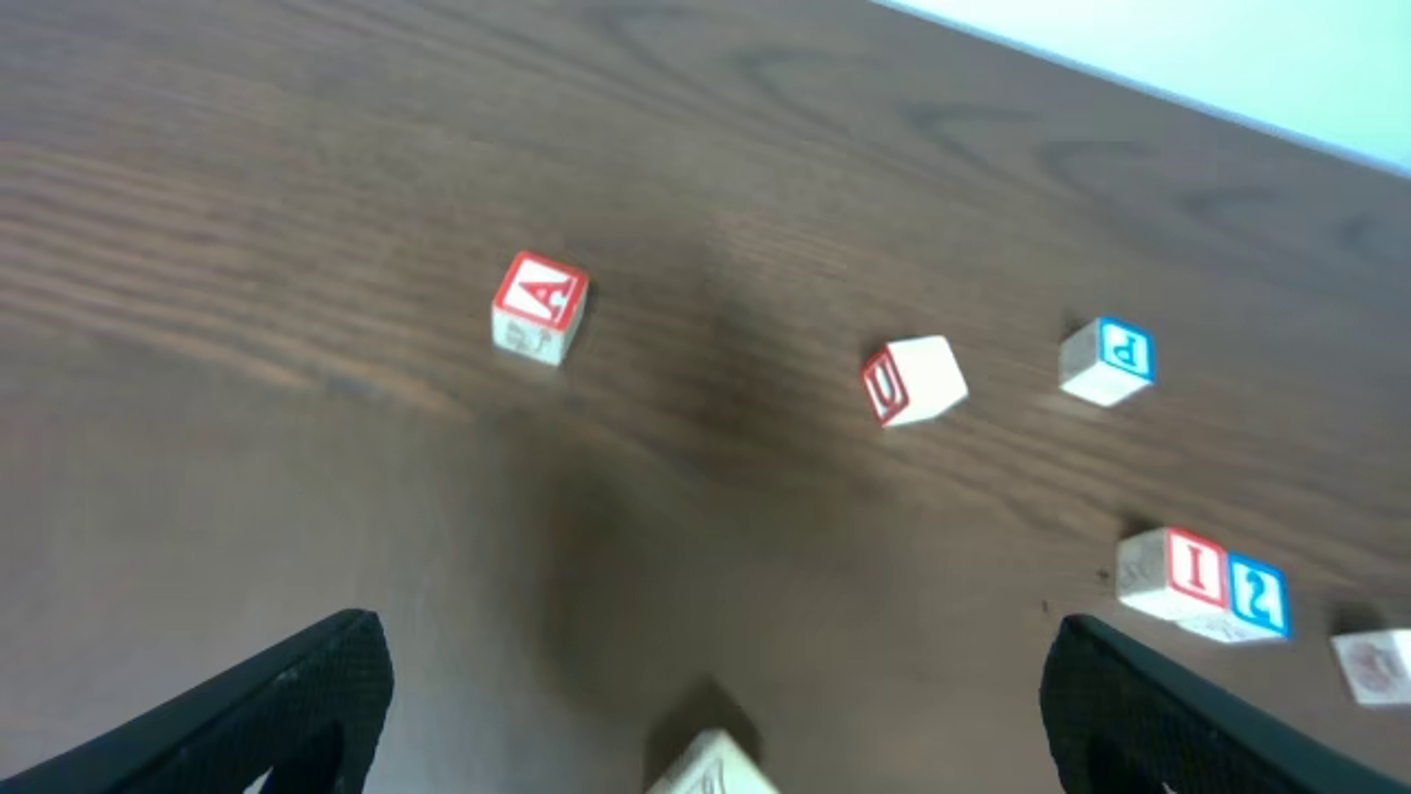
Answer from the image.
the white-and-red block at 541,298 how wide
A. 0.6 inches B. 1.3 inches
B.
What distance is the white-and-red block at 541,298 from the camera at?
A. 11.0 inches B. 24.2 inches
A.
